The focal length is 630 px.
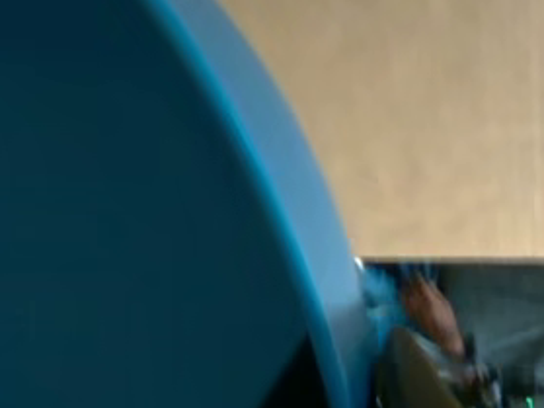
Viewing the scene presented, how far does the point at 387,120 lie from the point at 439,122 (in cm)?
3.2

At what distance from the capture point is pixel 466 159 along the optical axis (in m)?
0.386

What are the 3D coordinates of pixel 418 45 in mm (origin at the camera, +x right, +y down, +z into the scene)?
(81, -87, 335)

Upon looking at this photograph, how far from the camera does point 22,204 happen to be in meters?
0.138

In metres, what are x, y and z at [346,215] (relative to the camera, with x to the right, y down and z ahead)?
(0.055, 0.008, 0.458)

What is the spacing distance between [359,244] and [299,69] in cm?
16.4

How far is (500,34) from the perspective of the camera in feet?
1.036

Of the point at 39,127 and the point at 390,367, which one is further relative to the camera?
the point at 39,127

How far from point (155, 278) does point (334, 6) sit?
0.240 metres

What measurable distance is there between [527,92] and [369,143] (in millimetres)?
103

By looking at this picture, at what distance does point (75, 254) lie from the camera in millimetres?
137

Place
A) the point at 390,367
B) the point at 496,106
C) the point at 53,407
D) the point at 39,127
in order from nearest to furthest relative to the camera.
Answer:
the point at 390,367 → the point at 39,127 → the point at 53,407 → the point at 496,106

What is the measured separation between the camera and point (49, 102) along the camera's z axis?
125 millimetres

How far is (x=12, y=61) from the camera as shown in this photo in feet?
0.409

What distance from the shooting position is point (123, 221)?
0.129 metres

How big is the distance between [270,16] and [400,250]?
21.1cm

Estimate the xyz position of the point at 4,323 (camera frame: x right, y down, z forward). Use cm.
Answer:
(-5.9, 2.6, 15.2)

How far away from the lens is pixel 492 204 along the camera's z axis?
1.344 feet

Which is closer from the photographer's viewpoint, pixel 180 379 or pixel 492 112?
pixel 180 379

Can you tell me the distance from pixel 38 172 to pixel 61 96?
0.018m

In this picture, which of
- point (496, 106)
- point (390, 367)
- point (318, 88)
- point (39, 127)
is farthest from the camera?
point (318, 88)

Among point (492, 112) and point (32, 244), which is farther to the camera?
point (492, 112)

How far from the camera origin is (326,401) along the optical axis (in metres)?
0.074
